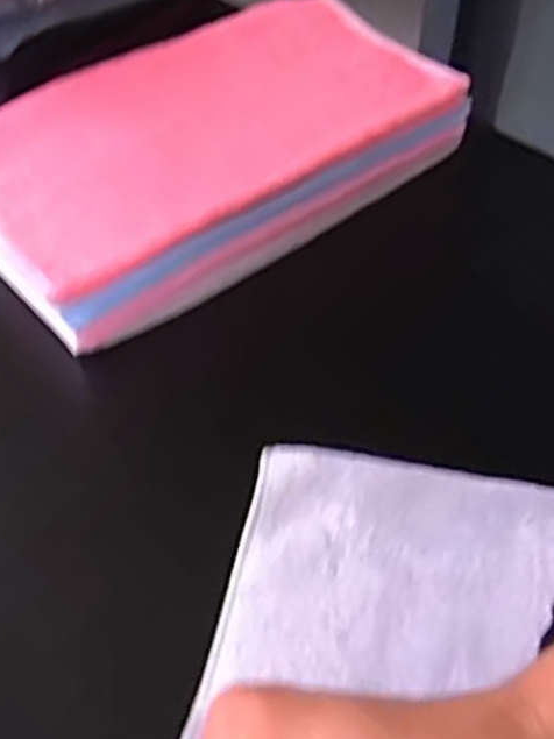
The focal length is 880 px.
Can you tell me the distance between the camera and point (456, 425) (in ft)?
2.349

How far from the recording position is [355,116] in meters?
0.606

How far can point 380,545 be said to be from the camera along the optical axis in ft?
1.436

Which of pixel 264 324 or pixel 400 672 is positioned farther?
pixel 264 324

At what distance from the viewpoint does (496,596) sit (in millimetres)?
422

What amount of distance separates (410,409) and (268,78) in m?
0.283

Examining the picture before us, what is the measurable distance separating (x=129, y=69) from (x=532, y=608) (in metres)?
0.448

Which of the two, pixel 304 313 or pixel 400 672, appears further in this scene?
pixel 304 313

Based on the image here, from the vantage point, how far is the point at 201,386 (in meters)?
0.793

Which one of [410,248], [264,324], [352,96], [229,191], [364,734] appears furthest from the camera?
[264,324]

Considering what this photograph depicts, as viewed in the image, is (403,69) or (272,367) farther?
(272,367)

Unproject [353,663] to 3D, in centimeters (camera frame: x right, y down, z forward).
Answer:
(3.3, 13.2, 39.7)

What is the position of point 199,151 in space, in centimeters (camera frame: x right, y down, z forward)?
(-5.1, -14.1, 56.8)

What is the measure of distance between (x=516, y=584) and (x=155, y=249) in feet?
0.879

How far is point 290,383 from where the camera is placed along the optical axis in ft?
2.531

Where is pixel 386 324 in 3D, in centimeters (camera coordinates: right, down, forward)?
(8.6, -3.6, 71.8)

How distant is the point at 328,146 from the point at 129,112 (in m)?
0.137

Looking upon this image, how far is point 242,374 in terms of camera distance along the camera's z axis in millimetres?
778

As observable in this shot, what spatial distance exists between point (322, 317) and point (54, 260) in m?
0.285

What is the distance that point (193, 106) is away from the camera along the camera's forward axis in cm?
59.6

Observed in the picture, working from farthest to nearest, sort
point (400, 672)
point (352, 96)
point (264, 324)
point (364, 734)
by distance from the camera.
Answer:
point (264, 324) → point (352, 96) → point (400, 672) → point (364, 734)

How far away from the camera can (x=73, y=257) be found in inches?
19.86

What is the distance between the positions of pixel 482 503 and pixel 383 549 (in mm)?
57
